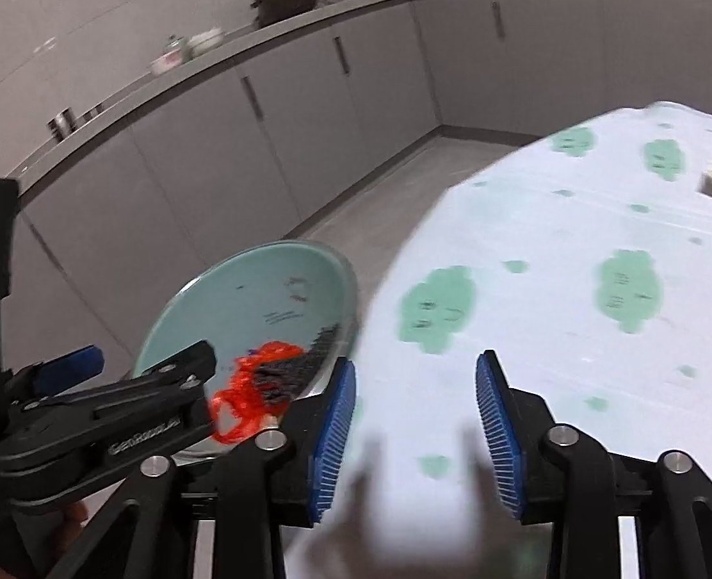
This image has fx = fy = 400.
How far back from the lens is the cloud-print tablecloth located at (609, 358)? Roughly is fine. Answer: It's 17 cm away.
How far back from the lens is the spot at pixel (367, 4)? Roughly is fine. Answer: It's 122 cm away.
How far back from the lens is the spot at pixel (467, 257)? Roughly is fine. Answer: It's 25 cm away.
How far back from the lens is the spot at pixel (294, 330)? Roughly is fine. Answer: It's 44 cm away.
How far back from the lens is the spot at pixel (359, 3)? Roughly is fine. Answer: It's 120 cm away.
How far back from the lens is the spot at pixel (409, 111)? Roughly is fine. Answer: It's 159 cm away.
